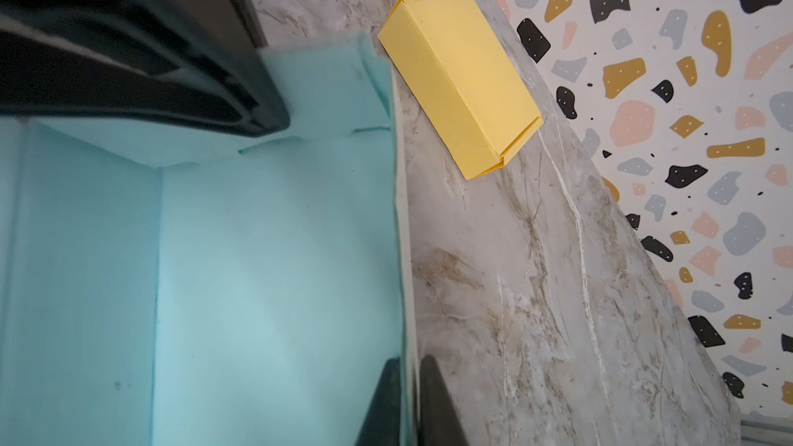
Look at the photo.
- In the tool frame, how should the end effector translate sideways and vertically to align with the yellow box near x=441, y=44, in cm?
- right 2.9 cm, up 7.1 cm
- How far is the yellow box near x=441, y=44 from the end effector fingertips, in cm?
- 23.9 cm
